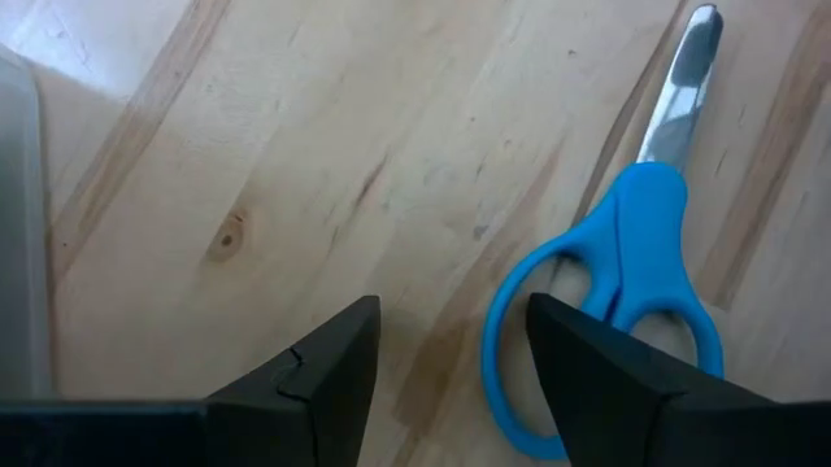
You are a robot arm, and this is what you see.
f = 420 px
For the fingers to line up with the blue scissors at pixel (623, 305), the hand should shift 41 mm to the right.
